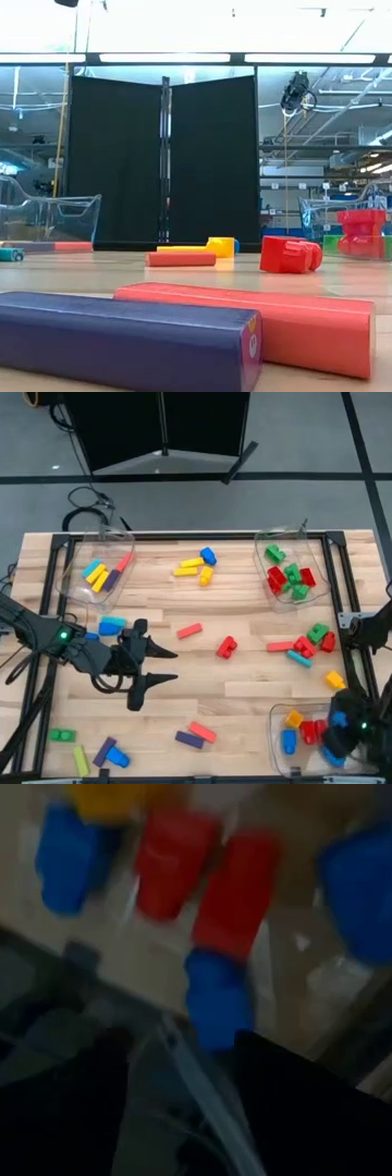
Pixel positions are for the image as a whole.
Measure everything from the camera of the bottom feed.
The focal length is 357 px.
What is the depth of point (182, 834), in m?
0.17
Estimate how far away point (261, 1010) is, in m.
0.24
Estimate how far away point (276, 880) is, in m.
0.20
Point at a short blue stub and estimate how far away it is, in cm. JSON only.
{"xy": [218, 997], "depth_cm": 20.1}
